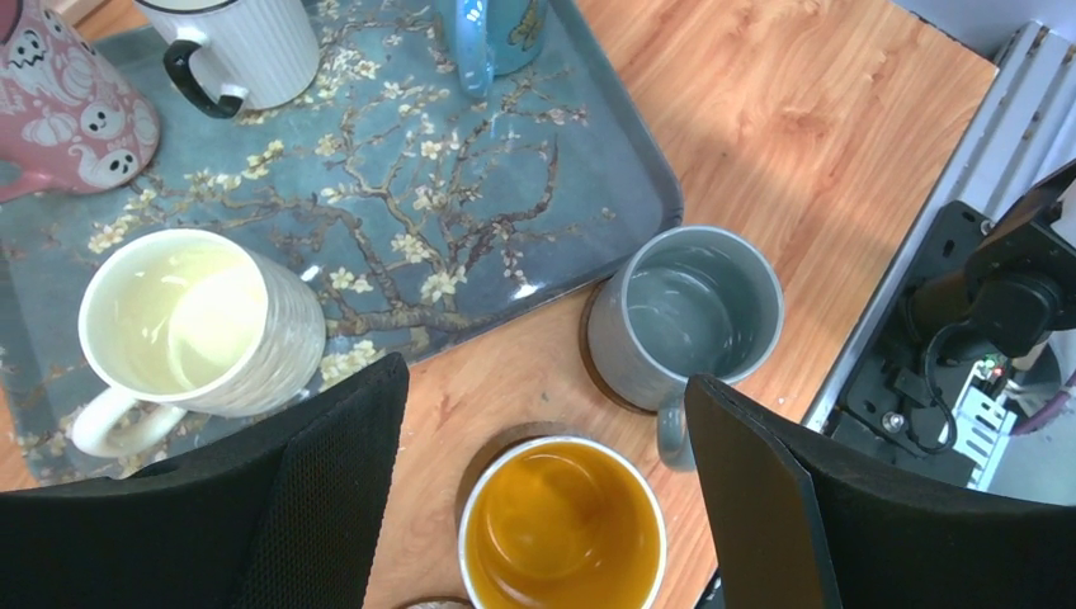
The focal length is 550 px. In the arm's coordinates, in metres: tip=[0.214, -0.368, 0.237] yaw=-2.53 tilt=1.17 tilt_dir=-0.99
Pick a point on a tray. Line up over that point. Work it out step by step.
Tray: at (446, 206)
Where the gripper would land: (524, 435)
Offset right in the picture ≈ -0.061 m
Offset up in the picture ≈ 0.157 m
Picture right, in the arm's axes = (cos(yaw), sin(yaw)) = (cos(-2.53), sin(-2.53)) = (-0.819, -0.574)
Picture up, in the arm's axes = (-sin(yaw), cos(yaw)) = (0.574, -0.819)
Move = offset right × picture right + offset up × picture up = -0.061 × (-0.819, -0.574) + 0.157 × (0.574, -0.819) = (0.140, -0.094) m
New position = tip + move = (0.214, -0.368) + (0.140, -0.094) = (0.354, -0.462) m
Length of the move = √(0.140² + (-0.094)²) = 0.169 m
Lined up before the move (within 0.02 m)? 0.169 ≥ 0.02, so no
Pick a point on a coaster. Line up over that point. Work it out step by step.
Coaster: at (610, 393)
Where the gripper would land: (524, 435)
Offset right in the picture ≈ 0.056 m
Offset up in the picture ≈ 0.028 m
Picture right, in the arm's axes = (cos(yaw), sin(yaw)) = (cos(-2.53), sin(-2.53)) = (-0.819, -0.574)
Picture up, in the arm's axes = (-sin(yaw), cos(yaw)) = (0.574, -0.819)
Move = offset right × picture right + offset up × picture up = 0.056 × (-0.819, -0.574) + 0.028 × (0.574, -0.819) = (-0.030, -0.055) m
New position = tip + move = (0.214, -0.368) + (-0.030, -0.055) = (0.184, -0.423) m
Length of the move = √((-0.030)² + (-0.055)²) = 0.063 m
Lined up before the move (within 0.02 m)? 0.063 ≥ 0.02, so no
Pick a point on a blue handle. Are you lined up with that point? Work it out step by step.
Blue handle: at (472, 50)
Where the gripper would land: (524, 435)
Offset right in the picture ≈ -0.042 m
Offset up in the picture ≈ 0.231 m
Picture right, in the arm's axes = (cos(yaw), sin(yaw)) = (cos(-2.53), sin(-2.53)) = (-0.819, -0.574)
Picture up, in the arm's axes = (-sin(yaw), cos(yaw)) = (0.574, -0.819)
Move = offset right × picture right + offset up × picture up = -0.042 × (-0.819, -0.574) + 0.231 × (0.574, -0.819) = (0.167, -0.165) m
New position = tip + move = (0.214, -0.368) + (0.167, -0.165) = (0.381, -0.533) m
Length of the move = √(0.167² + (-0.165)²) = 0.235 m
Lined up (within 0.02 m)? 0.235 ≥ 0.02, so no
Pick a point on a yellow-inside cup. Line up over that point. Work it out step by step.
Yellow-inside cup: at (562, 525)
Where the gripper would land: (524, 435)
Offset right in the picture ≈ 0.024 m
Offset up in the picture ≈ -0.055 m
Picture right, in the arm's axes = (cos(yaw), sin(yaw)) = (cos(-2.53), sin(-2.53)) = (-0.819, -0.574)
Picture up, in the arm's axes = (-sin(yaw), cos(yaw)) = (0.574, -0.819)
Move = offset right × picture right + offset up × picture up = 0.024 × (-0.819, -0.574) + (-0.055) × (0.574, -0.819) = (-0.051, 0.031) m
New position = tip + move = (0.214, -0.368) + (-0.051, 0.031) = (0.163, -0.337) m
Length of the move = √((-0.051)² + 0.031²) = 0.060 m
Lined up before the move (within 0.02 m)? 0.060 ≥ 0.02, so no
